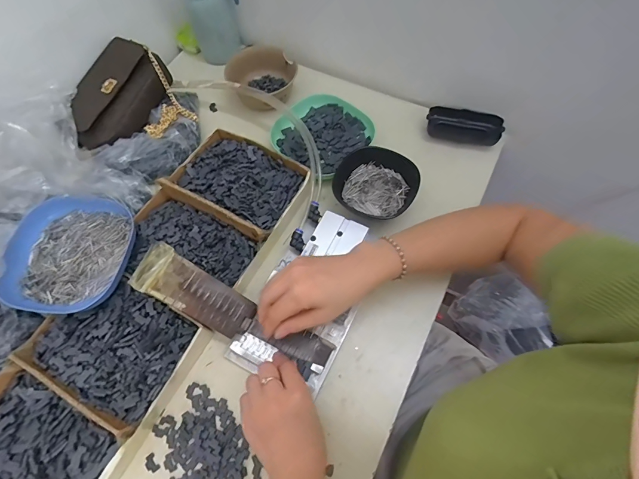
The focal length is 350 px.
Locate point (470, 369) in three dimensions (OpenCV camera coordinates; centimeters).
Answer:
(22.6, 19.4, 52.4)

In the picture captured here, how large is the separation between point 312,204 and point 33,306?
0.338 meters

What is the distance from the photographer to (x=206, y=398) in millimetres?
399

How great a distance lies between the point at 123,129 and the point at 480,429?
570 millimetres

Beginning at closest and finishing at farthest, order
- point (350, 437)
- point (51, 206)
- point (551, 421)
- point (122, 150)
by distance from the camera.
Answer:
point (551, 421) → point (350, 437) → point (51, 206) → point (122, 150)

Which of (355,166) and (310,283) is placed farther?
(355,166)

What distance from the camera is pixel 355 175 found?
1.626ft

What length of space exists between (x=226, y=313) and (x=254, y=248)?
8.8 cm

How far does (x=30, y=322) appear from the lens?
1.324ft

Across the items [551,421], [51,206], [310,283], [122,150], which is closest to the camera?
[551,421]

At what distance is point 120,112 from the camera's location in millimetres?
508

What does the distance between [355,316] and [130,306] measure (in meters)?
0.262

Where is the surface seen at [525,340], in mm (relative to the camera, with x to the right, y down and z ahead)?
(458, 225, 780)

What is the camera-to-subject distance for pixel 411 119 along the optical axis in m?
0.548

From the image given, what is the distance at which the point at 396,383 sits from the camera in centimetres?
40.1

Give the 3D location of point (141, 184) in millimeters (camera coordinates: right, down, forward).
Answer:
(-248, -77, 486)

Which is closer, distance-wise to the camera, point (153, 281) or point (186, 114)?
point (153, 281)

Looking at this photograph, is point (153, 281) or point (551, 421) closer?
point (551, 421)

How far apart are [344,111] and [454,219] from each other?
268 millimetres

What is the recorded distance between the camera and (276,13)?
0.533 m

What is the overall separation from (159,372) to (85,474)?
11.2cm

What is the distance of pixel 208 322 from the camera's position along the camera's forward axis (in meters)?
0.390

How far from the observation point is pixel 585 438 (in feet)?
0.772
